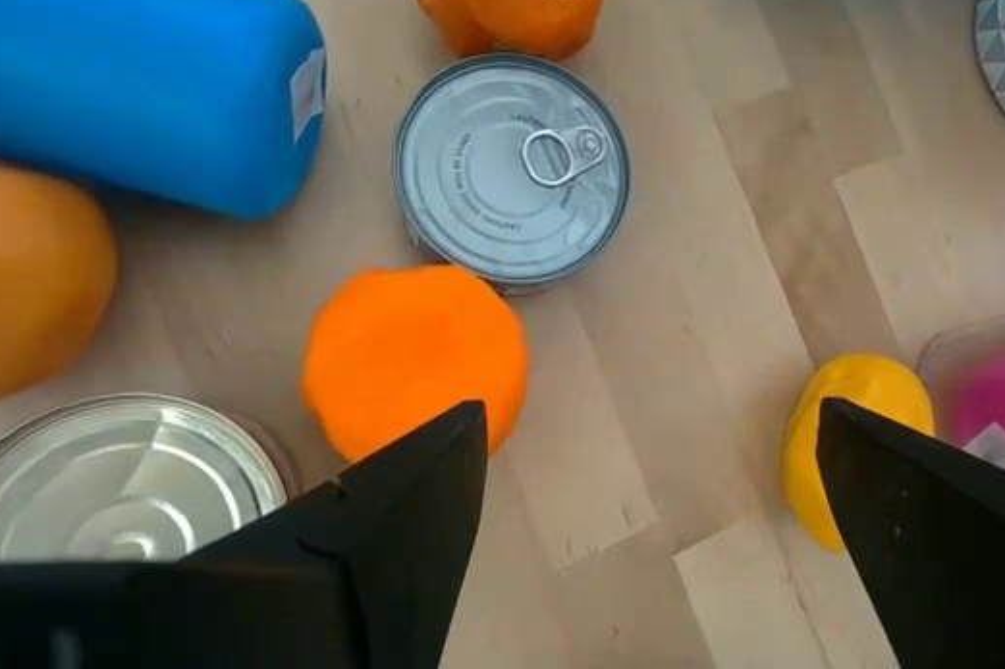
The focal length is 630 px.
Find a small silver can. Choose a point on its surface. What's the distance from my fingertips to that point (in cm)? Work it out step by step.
Where the fingertips would meet: at (660, 424), depth ≈ 10.9 cm
Small silver can: at (512, 157), depth ≈ 23.0 cm
Forward = object depth - fingertip depth = 23.0 - 10.9 = 12.1 cm
Right of the fingertips ≈ -4.2 cm
Down from the fingertips ≈ -7.7 cm
Distance = √(forward² + right² + down²) = √(12.1² + (-4.2)² + (-7.7)²) = 14.9 cm
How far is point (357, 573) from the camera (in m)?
0.061
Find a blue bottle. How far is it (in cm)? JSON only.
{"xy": [155, 70], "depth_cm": 16.6}
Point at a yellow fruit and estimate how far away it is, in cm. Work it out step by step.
Location: (49, 232)
Opposite edges: (52, 178), (52, 374)
Size in pixels = 374 - 178 = 196 px
Physical size ≈ 5.5 cm
Distance = focal length · physical size / size in pixels = 630 · 5.5 / 196 = 17.7 cm
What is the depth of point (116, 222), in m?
0.222
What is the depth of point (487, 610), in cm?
23.7
